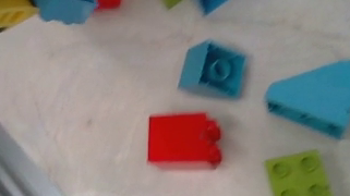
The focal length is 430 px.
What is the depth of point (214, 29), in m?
0.321
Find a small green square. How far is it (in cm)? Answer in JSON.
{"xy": [298, 180], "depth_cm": 24.7}
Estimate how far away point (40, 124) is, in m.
0.349
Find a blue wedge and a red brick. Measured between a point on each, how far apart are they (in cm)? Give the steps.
Blue wedge: pixel (320, 98), depth ≈ 24.6 cm
Red brick: pixel (183, 141), depth ≈ 26.8 cm
Gap in the image plane ≈ 8.1 cm
Depth gap = 26.8 − 24.6 = 2.2 cm
Total distance = √(gap in the image plane² + depth gap²) = √(8.1² + 2.2²) = 8.4 cm
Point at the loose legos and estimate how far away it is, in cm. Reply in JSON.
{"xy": [216, 67], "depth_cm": 29.4}
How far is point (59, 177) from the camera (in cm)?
32.7
